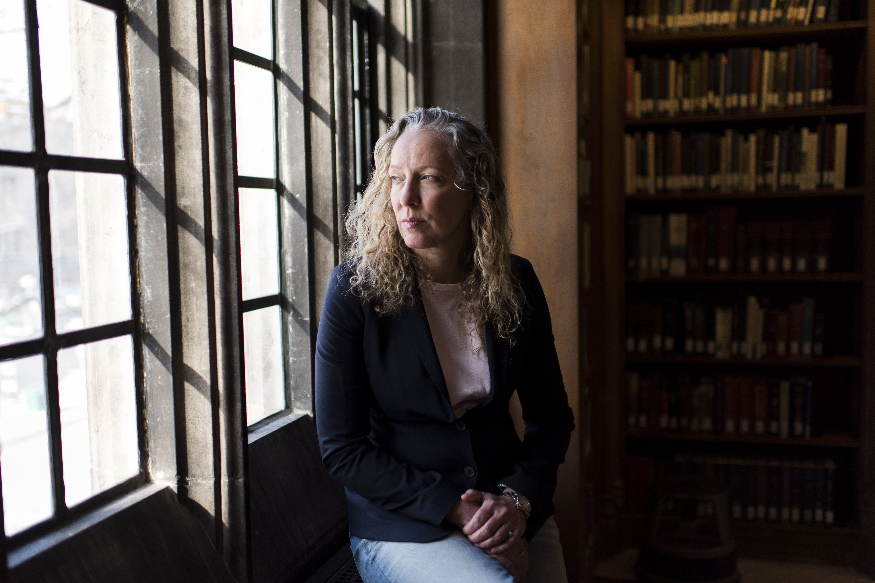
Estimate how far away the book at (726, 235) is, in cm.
338.5
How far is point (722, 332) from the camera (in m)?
3.420
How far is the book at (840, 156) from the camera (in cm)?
322.3
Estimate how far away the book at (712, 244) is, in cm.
341.0
